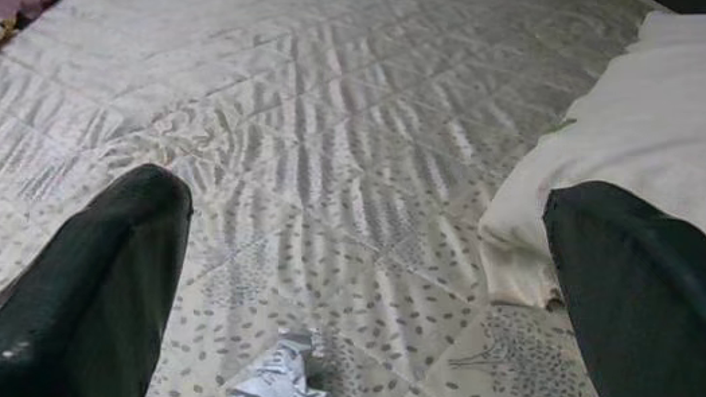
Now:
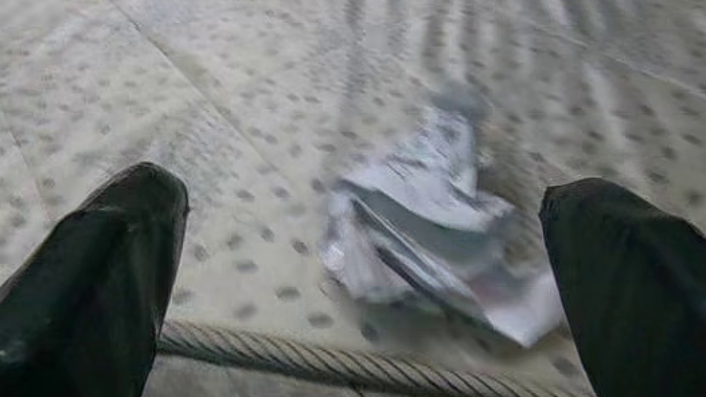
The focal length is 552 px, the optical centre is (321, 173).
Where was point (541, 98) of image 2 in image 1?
[350, 297]
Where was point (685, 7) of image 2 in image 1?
[435, 214]
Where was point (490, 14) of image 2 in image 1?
[319, 226]
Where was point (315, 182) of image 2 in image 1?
[218, 377]
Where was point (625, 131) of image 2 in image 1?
[397, 317]
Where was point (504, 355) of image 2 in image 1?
out of view
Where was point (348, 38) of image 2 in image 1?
[228, 255]
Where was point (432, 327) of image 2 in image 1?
out of view
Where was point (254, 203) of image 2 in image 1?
out of view
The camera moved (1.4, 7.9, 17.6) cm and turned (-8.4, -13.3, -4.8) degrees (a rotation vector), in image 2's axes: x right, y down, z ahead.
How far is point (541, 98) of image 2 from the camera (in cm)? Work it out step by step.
In image 1: (350, 297)
Lens distortion: small
Corrected for the turn = (350, 297) rotated by (8.4, 13.3, 4.8) degrees = (473, 224)
Disparity in y = 224 - 98 = 126 px
Pixels from centre = 224 - 173 = 51 px
Depth = (focal length × move down - pixels from centre × move ahead) / disparity = (552 × 7.9 - 51 × 17.6) / 126 = (4360.8 - 897.6) / 126 = 3463.2 / 126 = 27.5 cm
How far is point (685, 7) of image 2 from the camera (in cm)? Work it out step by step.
In image 1: (435, 214)
Lens distortion: small
Corrected for the turn = (435, 214) rotated by (8.4, 13.3, 4.8) degrees = (577, 149)
Disparity in y = 149 - 7 = 142 px
Pixels from centre = 149 - 173 = -24 px
Depth = (focal length × move down - pixels from centre × move ahead) / disparity = (552 × 7.9 - (-24) × 17.6) / 142 = (4360.8 - (-422.4)) / 142 = 4783.2 / 142 = 33.7 cm
